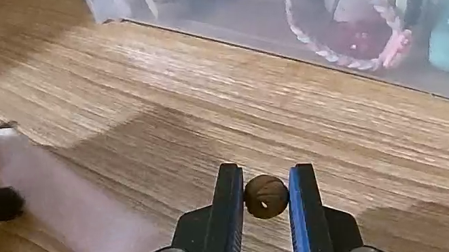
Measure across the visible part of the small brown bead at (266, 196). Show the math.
Physical span ~ 1.4 cm
Edge pixels: (266, 174), (266, 219)
Span in pixels = 219 - 174 = 45 px
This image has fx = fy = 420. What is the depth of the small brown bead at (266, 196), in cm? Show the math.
Depth = focal length * physical span / span in pixels = 420 * 1.4 / 45 = 13.1 cm
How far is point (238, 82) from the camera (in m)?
0.216
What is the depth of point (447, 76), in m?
0.179
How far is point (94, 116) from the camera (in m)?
0.212
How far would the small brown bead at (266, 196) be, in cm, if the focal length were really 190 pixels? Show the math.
Depth = focal length * physical span / span in pixels = 190 * 1.4 / 45 = 5.9 cm
